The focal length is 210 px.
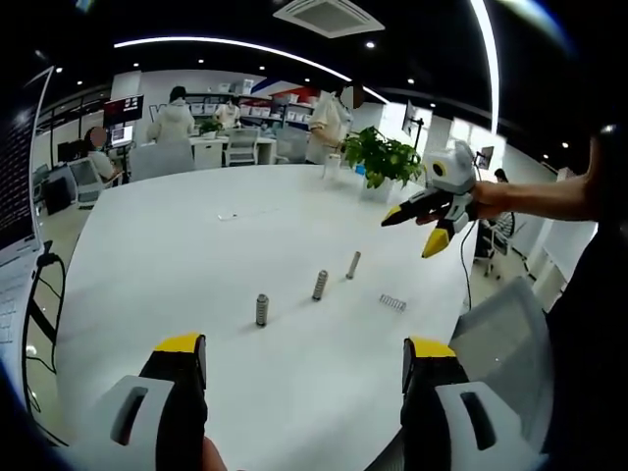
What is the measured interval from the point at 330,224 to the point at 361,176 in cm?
98.6

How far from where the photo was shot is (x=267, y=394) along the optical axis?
7.56 inches

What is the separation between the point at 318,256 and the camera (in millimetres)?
455

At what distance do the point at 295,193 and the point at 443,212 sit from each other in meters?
0.584

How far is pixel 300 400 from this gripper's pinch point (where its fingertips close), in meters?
0.145

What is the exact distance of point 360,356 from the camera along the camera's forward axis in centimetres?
25.8

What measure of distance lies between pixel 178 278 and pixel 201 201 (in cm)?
36.9

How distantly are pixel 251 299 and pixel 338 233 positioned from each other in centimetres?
32.9

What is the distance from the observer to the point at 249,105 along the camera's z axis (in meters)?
4.510

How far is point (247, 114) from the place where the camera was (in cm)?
459.1

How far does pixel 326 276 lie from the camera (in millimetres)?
318

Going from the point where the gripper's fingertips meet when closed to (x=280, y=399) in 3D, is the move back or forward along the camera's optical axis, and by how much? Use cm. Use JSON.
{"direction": "forward", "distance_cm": 7.4}

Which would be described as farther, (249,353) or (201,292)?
(201,292)

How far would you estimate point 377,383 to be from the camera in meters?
0.221

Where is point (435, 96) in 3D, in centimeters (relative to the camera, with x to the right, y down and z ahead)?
(316.5, -373.0, 346.5)

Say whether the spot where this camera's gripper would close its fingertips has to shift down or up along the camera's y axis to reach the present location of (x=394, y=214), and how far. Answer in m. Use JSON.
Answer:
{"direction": "up", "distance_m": 0.114}

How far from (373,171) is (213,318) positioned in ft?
2.639

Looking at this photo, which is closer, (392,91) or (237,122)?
(237,122)

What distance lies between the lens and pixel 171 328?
23.2 cm

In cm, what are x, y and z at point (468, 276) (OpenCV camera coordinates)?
(48.7, 9.4, 49.1)

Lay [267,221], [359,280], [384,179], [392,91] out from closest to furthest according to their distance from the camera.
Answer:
[359,280] < [267,221] < [384,179] < [392,91]

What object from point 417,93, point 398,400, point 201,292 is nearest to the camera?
point 398,400

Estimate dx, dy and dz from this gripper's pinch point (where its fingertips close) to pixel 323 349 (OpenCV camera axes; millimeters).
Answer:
(16, 86, 145)

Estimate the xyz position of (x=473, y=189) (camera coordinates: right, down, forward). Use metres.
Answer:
(0.271, -0.091, 0.253)

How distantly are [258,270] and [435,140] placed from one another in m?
6.068

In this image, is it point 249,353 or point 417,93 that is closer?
point 249,353

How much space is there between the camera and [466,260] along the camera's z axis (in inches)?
22.91
